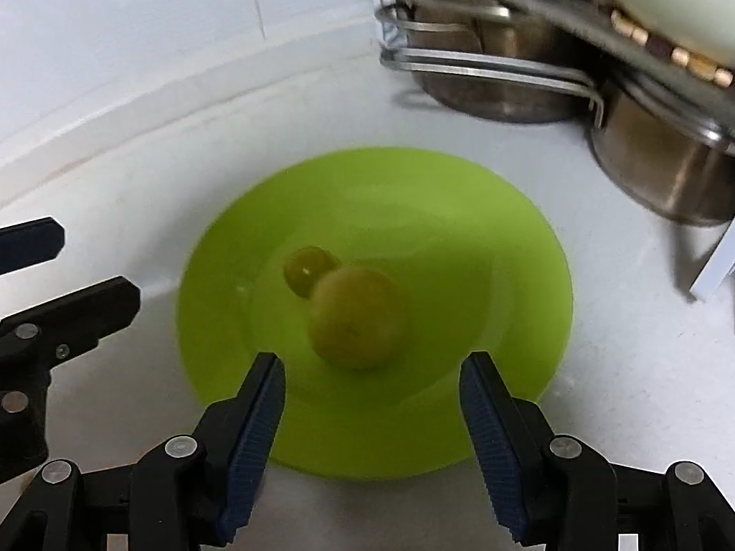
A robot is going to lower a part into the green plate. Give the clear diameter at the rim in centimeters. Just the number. 20.0
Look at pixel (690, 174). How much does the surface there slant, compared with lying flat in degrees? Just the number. 86
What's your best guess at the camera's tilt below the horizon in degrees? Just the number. 52
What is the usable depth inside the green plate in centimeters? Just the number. 1.6
